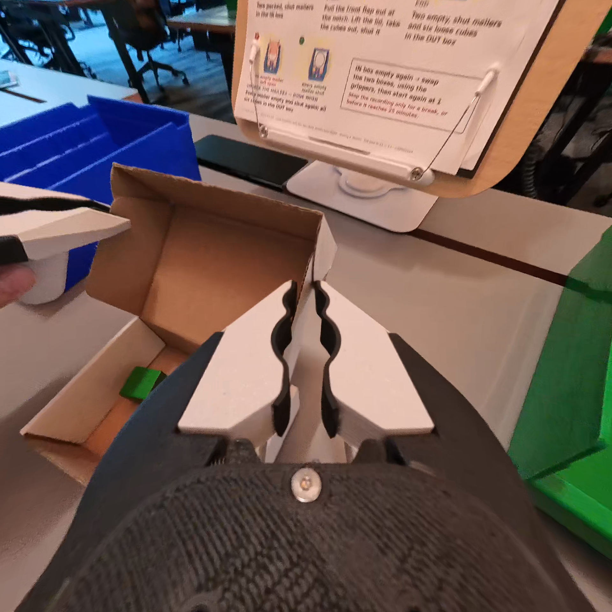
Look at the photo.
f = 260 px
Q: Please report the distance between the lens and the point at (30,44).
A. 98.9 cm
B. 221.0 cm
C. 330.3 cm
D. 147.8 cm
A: C
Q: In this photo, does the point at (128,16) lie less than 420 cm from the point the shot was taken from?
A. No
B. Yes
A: B
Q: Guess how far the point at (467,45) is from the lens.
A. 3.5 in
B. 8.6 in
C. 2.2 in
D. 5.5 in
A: B
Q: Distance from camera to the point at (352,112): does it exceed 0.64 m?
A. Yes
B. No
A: B
